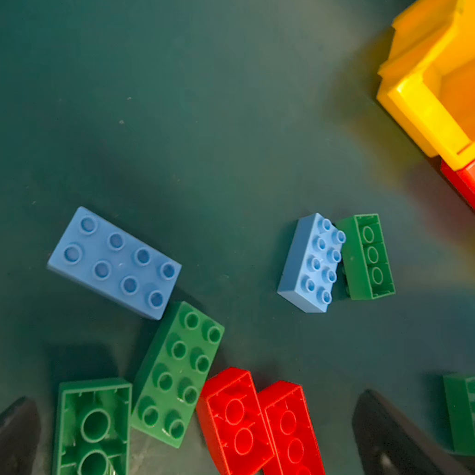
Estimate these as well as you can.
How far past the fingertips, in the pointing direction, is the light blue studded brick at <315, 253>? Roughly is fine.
It's 13 cm.
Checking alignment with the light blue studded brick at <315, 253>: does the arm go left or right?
The answer is right.
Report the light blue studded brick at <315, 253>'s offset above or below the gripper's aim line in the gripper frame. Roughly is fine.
It's 3 cm down in the gripper's frame.
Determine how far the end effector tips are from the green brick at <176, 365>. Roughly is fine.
That's about 8 cm.
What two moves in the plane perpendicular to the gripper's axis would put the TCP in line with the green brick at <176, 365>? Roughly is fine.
Move 1 cm left and 5 cm down.
